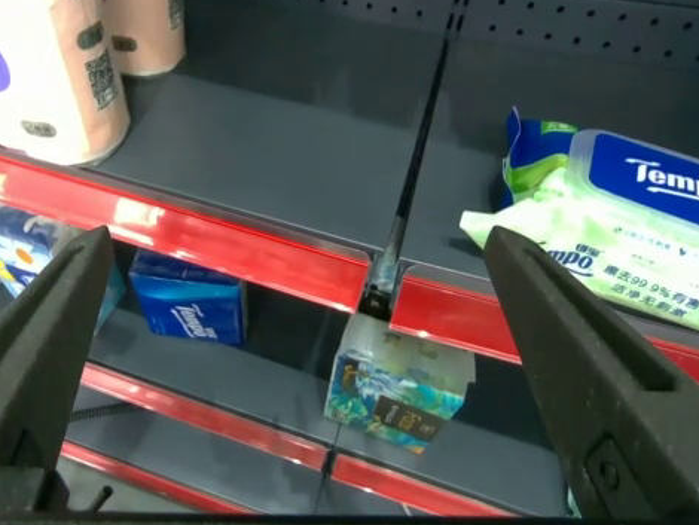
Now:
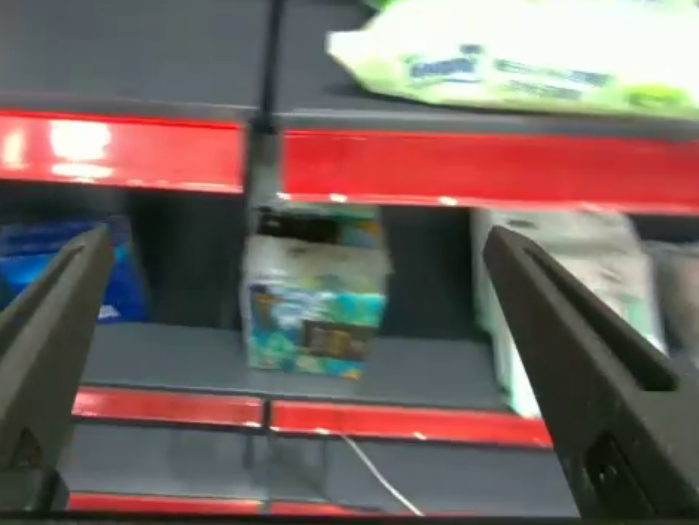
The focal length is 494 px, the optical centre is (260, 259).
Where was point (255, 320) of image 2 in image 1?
[338, 382]
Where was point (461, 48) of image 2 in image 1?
[578, 246]
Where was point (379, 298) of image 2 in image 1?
[457, 398]
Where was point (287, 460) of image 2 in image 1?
[339, 502]
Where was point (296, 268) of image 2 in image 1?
[386, 351]
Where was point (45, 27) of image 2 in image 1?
[225, 132]
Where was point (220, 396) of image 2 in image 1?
[290, 434]
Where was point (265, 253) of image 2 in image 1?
[362, 331]
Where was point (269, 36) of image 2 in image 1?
[408, 174]
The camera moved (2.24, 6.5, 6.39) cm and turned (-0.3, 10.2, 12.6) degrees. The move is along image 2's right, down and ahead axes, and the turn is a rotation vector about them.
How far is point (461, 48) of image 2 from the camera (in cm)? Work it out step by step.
In image 1: (578, 246)
Lens distortion: small
Without the rotation = (578, 246) rotated by (0.3, -10.2, -12.6) degrees = (457, 191)
Disparity in y = 191 − 48 = 143 px
Pixels from centre = 191 − 259 = -68 px
Depth = (focal length × move down − pixels from centre × move ahead) / disparity = (494 × 6.5 − (-68) × 6.39) / 143 = (3211 − (-434.52)) / 143 = 3645.52 / 143 = 25.5 cm
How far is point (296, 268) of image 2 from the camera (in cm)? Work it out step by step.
In image 1: (386, 351)
Lens distortion: small
Without the rotation = (386, 351) rotated by (0.3, -10.2, -12.6) degrees = (312, 326)
Disparity in y = 326 − 268 = 58 px
Pixels from centre = 326 − 259 = 67 px
Depth = (focal length × move down − pixels from centre × move ahead) / disparity = (494 × 6.5 − 67 × 6.39) / 58 = (3211 − 428.13) / 58 = 2782.87 / 58 = 48.0 cm
